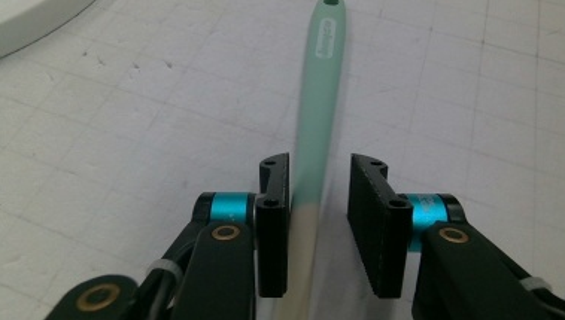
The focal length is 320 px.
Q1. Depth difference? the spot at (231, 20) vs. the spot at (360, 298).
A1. 0.056 m.

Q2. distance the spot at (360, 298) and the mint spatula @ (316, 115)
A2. 0.066 m.

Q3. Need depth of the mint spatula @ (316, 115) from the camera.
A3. 0.123 m.

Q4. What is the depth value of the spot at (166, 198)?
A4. 0.109 m.

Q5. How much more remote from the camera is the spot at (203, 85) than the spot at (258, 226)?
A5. 0.059 m.

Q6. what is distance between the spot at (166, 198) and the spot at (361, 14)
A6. 0.120 m.

